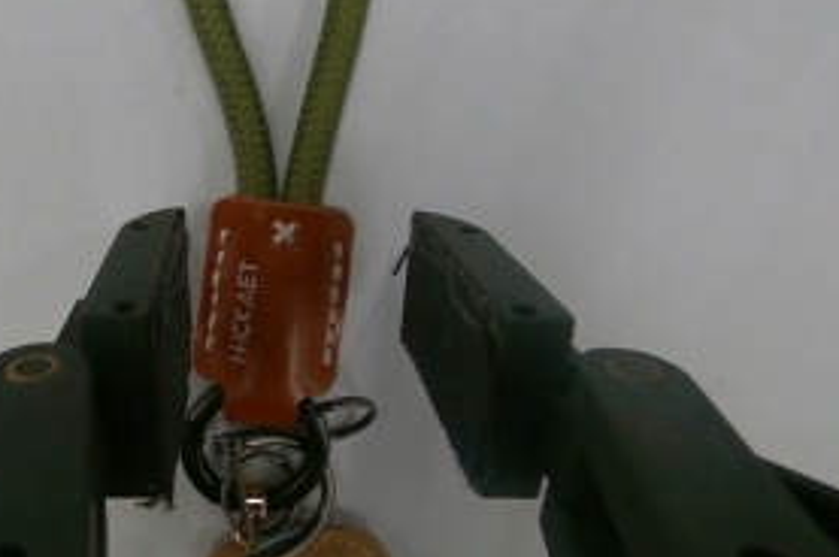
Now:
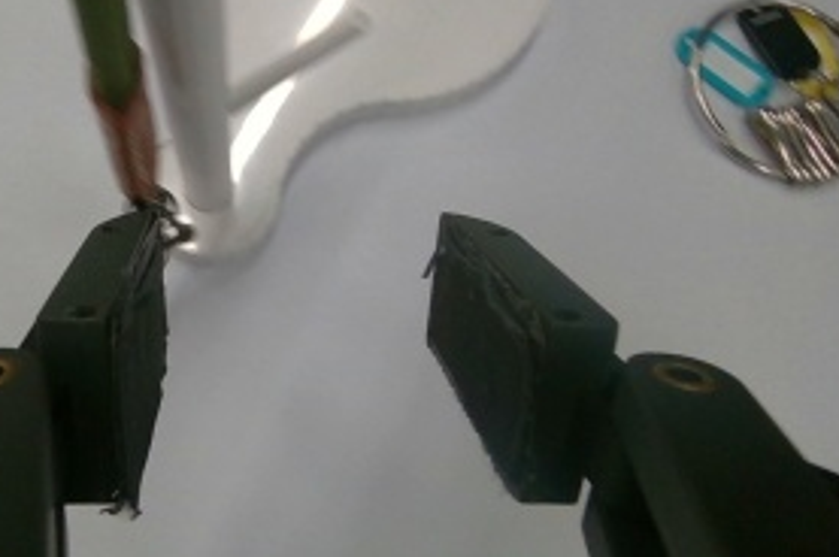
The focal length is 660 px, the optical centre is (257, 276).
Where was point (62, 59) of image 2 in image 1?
out of view
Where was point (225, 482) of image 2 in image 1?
out of view
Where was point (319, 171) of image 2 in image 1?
out of view
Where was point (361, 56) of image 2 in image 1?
out of view
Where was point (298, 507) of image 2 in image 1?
[3, 98]
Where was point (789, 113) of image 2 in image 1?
out of view
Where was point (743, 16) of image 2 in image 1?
out of view
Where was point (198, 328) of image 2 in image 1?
out of view
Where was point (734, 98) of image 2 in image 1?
out of view
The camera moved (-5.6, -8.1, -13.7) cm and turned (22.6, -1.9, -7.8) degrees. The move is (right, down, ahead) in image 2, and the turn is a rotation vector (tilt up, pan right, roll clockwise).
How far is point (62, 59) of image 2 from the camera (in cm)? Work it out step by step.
In image 1: out of view, so can't triangulate
Depth ≈ 29.5 cm
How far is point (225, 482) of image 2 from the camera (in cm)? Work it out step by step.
In image 1: out of view, so can't triangulate
Depth ≈ 26.0 cm
